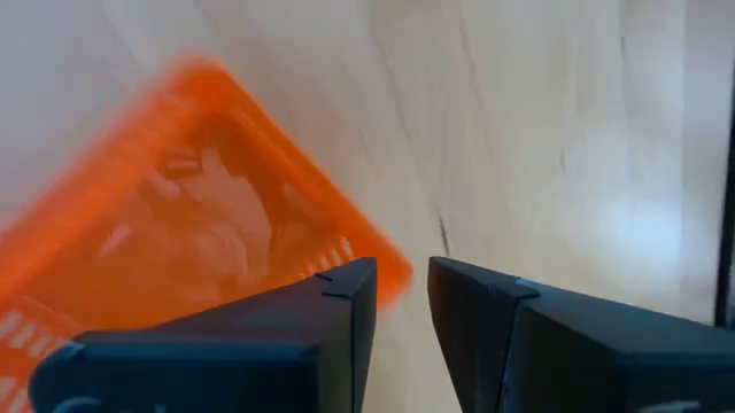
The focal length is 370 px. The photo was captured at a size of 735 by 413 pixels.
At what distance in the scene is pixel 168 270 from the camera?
18.3 cm

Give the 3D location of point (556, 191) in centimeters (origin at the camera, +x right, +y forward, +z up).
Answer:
(12.4, 24.7, 1.3)

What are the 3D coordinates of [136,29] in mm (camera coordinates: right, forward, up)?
(-94, 147, 73)

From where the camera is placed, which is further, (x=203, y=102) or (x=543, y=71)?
(x=543, y=71)

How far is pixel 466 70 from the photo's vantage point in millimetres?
197

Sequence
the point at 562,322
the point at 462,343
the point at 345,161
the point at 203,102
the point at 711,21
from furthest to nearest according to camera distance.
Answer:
the point at 711,21 > the point at 345,161 > the point at 203,102 > the point at 462,343 > the point at 562,322

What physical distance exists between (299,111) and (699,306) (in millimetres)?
425

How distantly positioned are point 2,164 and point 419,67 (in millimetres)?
187

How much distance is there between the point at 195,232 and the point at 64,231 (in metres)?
0.053

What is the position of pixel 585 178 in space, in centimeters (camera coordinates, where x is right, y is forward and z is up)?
(14.6, 25.1, 2.2)

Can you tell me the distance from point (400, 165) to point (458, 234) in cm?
6.3

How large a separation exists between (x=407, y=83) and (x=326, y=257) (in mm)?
103

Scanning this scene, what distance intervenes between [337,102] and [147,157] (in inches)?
3.52

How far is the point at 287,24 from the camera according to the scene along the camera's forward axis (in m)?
0.163

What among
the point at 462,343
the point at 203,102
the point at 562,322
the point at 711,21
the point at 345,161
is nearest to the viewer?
the point at 562,322

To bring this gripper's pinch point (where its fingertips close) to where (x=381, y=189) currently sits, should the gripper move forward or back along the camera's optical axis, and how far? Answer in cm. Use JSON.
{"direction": "forward", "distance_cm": 9.6}

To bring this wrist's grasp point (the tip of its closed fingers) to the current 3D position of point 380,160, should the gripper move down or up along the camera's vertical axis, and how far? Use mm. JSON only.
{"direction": "up", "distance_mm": 46}

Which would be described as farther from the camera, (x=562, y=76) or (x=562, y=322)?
(x=562, y=76)

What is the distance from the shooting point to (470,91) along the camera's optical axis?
20.2 centimetres

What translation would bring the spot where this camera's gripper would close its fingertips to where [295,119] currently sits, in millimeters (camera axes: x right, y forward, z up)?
(-46, 69, 63)

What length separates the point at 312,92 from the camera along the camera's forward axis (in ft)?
0.580

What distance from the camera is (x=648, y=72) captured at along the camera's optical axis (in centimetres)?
23.7

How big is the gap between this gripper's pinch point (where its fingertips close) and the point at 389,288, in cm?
12.4

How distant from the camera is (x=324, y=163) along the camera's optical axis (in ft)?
0.625

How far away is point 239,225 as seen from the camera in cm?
18.7

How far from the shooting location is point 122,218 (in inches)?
6.62

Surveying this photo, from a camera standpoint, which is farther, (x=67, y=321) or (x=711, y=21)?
(x=711, y=21)
